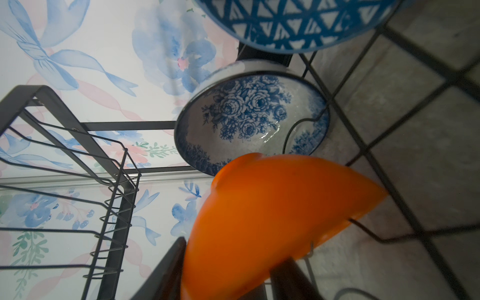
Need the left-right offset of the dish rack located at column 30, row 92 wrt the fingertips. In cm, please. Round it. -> 15 cm to the left, more or less.
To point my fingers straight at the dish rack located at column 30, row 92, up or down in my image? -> Up from the camera's view.
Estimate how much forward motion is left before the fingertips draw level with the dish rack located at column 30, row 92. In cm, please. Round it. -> Something like 8 cm.
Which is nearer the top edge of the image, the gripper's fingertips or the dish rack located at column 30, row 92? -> The dish rack located at column 30, row 92 is nearer the top of the image than the gripper's fingertips.
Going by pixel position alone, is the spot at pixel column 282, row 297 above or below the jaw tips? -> The spot at pixel column 282, row 297 appears below the jaw tips in the picture.
